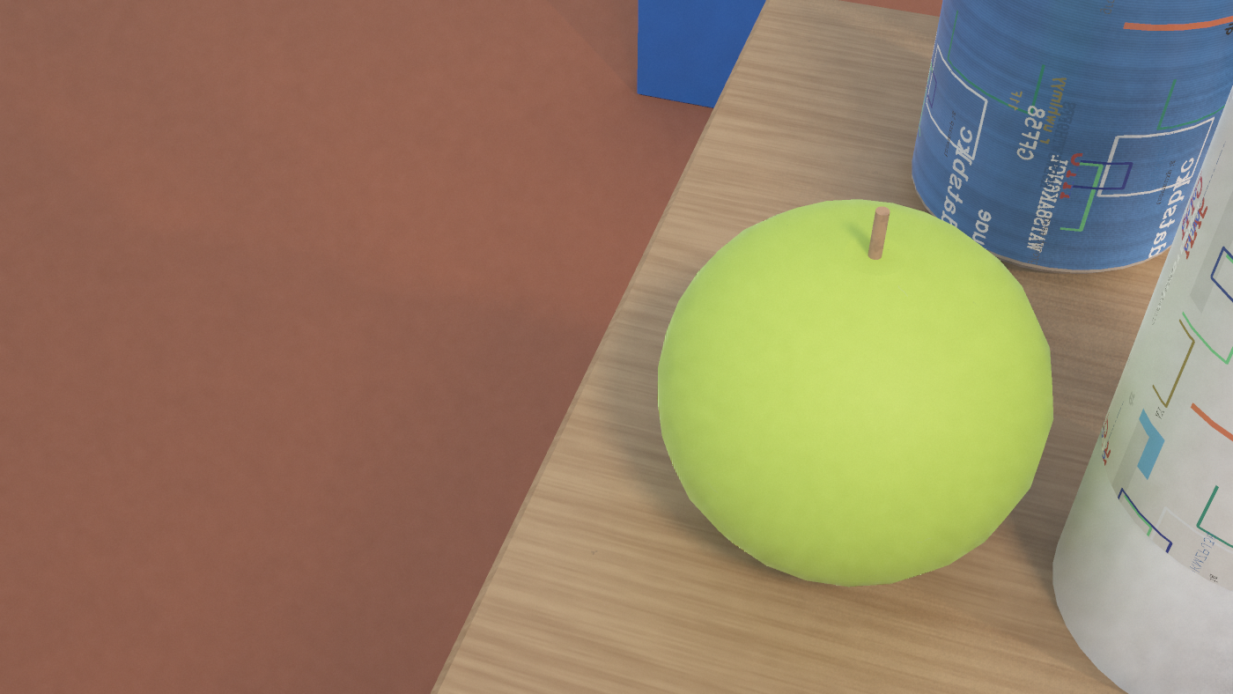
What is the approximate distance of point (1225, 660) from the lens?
23.5cm

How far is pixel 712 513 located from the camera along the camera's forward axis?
9.92 inches

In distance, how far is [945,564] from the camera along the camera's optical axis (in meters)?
0.249

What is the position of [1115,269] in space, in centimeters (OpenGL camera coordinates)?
(12.6, 2.0, -33.6)

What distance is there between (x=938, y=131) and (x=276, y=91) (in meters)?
1.567

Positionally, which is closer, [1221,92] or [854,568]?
[854,568]

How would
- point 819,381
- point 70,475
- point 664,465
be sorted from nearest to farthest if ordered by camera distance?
point 819,381 < point 664,465 < point 70,475

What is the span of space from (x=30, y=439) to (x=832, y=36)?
114.5 cm

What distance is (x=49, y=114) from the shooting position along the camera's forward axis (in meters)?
1.741

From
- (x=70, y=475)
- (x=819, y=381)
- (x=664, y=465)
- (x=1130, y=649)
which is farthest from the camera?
(x=70, y=475)

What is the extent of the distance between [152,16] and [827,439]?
1897 millimetres

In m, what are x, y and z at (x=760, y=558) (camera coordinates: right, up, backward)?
(0.027, -0.040, -0.253)

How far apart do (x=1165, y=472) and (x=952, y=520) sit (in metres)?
0.036

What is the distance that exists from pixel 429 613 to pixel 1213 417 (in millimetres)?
1041

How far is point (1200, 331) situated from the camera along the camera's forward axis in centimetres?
20.5

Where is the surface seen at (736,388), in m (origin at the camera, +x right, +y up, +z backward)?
(0.021, -0.007, -0.235)

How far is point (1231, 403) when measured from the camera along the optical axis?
20.4 centimetres

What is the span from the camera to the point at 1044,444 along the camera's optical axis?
0.806 feet

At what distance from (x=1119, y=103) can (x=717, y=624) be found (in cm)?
14.9

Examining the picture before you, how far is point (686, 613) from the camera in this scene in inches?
10.54

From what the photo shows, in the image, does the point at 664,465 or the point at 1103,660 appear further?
the point at 664,465

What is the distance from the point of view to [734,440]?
0.773 feet

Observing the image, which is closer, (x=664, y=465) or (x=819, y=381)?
(x=819, y=381)
